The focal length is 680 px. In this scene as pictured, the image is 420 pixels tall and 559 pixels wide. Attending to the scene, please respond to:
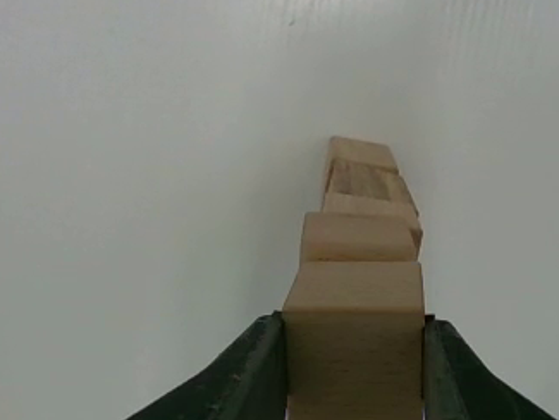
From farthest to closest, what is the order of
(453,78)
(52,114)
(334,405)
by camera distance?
(52,114)
(453,78)
(334,405)

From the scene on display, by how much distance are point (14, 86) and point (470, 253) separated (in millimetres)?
241

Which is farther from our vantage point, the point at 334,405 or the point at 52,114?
the point at 52,114

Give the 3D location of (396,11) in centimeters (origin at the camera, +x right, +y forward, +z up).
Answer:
(5.6, 32.3, 9.5)

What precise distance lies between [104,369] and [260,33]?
0.20m

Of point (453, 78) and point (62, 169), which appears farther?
point (62, 169)

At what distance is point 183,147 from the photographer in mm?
349

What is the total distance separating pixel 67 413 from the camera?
0.40 m

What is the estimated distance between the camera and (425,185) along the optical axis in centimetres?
34.4

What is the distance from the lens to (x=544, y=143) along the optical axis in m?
0.33

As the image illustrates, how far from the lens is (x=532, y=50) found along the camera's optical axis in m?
0.32

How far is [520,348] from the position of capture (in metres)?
0.36

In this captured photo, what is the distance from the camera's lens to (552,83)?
0.32m

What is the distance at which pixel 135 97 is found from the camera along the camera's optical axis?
0.34m

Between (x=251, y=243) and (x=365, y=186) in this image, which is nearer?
(x=365, y=186)

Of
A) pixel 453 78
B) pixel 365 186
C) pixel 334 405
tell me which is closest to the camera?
pixel 334 405

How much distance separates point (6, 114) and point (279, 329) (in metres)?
0.26

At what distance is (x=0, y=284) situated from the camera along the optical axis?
0.38m

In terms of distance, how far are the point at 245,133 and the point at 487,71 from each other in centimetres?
12.4

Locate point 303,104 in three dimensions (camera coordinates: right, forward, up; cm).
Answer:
(1.3, 33.8, 5.2)

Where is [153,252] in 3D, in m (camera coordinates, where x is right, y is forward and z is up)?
(-0.064, 0.365, -0.023)

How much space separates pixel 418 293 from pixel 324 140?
0.20 metres

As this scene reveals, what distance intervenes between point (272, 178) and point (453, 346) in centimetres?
23.9
